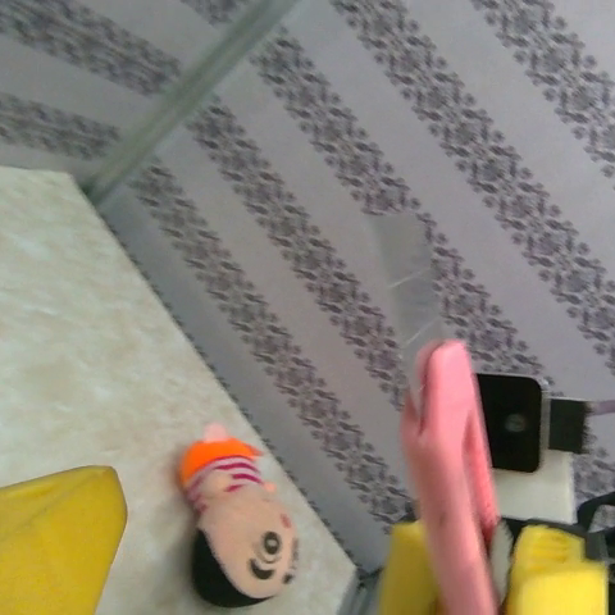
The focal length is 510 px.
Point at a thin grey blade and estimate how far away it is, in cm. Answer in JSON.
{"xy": [418, 333], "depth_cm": 8.3}
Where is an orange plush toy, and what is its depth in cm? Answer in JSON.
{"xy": [244, 556], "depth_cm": 45.9}
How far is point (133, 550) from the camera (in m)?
0.46
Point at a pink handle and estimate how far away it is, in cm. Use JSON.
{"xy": [446, 447], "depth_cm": 8.6}
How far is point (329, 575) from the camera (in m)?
0.66
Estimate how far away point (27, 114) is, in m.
0.59
